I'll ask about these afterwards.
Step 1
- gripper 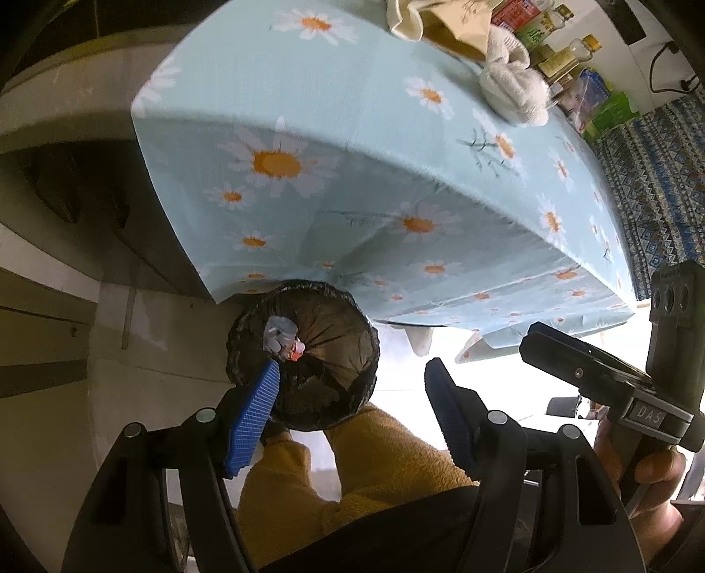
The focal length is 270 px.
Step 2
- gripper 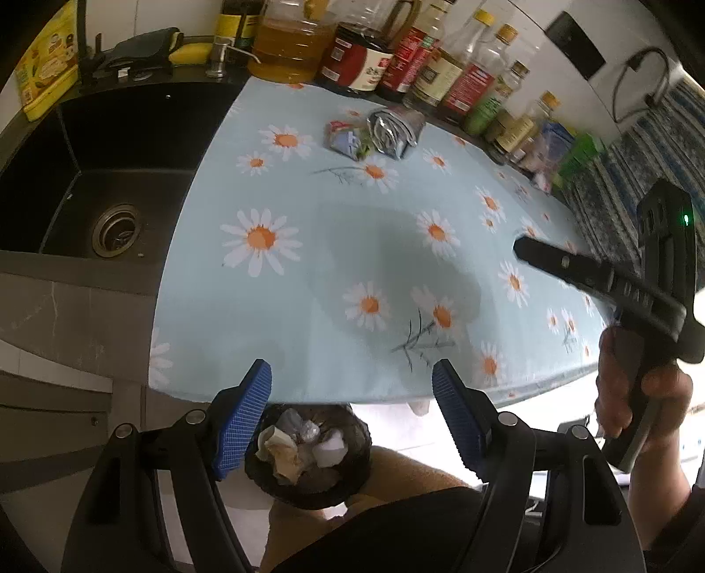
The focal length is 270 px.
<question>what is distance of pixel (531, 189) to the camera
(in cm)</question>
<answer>48.3 cm</answer>
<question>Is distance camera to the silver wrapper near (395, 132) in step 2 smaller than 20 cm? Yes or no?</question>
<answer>No</answer>
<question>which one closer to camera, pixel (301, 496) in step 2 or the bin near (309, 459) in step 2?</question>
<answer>Pixel (301, 496) in step 2</answer>
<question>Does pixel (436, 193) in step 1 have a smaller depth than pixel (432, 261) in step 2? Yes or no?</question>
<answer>Yes</answer>
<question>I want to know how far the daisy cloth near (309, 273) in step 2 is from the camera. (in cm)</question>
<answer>21.2 cm</answer>
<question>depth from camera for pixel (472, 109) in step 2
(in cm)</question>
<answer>40.8 cm</answer>
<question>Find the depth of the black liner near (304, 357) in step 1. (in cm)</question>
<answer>55.0 cm</answer>
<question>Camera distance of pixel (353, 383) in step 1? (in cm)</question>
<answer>48.3 cm</answer>
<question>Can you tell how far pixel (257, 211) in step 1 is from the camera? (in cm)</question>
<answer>18.3 cm</answer>
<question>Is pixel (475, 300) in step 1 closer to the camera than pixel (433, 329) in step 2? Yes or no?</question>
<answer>No</answer>
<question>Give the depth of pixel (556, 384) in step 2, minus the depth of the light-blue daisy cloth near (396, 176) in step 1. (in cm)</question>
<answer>17.4 cm</answer>
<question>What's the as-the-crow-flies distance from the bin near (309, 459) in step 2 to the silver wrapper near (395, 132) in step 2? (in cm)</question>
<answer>60.6 cm</answer>
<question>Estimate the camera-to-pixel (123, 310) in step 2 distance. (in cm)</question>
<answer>14.6 cm</answer>
